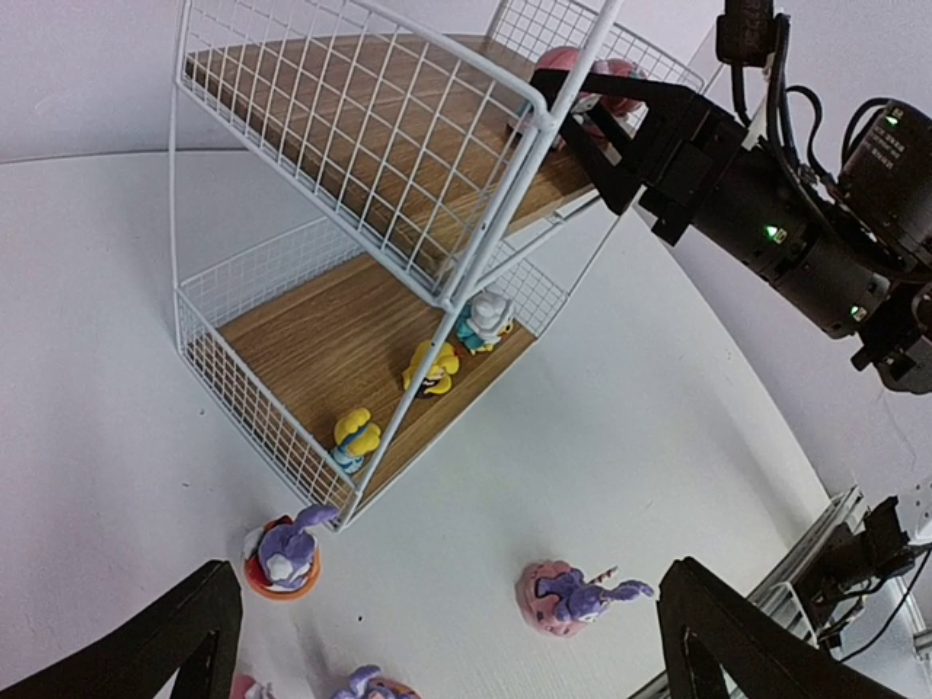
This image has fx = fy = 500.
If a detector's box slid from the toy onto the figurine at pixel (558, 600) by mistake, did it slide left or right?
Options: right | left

right

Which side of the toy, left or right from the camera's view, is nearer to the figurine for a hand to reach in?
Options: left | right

right

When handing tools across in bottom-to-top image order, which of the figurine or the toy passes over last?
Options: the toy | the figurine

the toy

